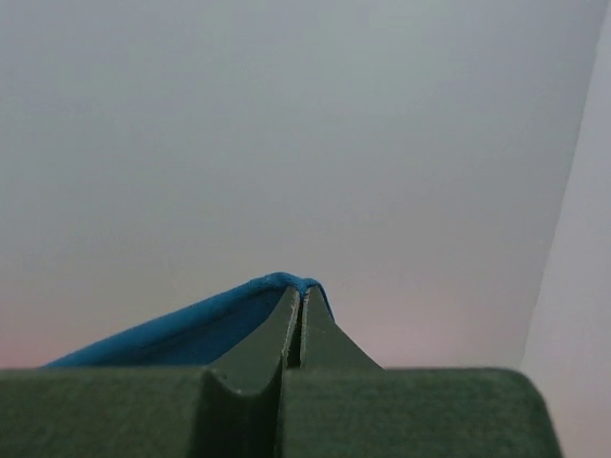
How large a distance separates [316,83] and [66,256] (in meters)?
0.422

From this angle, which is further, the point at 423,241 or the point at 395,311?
the point at 395,311

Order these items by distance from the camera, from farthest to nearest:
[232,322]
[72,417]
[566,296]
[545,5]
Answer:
1. [566,296]
2. [545,5]
3. [232,322]
4. [72,417]

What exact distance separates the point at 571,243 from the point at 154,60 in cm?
54.3

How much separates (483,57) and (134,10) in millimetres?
370

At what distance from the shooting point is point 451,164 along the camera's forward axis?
52.1 cm

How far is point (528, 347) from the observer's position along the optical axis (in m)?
0.664

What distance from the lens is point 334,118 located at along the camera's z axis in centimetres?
49.7

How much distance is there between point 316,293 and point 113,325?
2.053ft

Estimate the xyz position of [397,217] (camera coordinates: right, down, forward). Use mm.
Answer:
(122, -16, 562)

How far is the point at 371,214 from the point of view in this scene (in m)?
0.561

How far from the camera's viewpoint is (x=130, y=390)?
0.034 m

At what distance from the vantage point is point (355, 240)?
0.583 m

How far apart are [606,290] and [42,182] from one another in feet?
2.264

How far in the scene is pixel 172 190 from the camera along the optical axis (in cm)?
55.0

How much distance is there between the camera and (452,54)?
0.456 m

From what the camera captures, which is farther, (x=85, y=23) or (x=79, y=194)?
(x=79, y=194)

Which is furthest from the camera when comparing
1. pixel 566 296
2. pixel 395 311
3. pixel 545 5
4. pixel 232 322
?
pixel 395 311

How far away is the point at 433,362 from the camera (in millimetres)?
701

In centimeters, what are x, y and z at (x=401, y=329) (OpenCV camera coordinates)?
(15.2, 16.0, 66.4)

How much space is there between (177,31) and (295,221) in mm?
259

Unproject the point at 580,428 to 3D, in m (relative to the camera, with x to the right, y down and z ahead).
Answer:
(0.356, 0.259, 0.528)

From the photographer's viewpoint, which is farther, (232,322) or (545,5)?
(545,5)
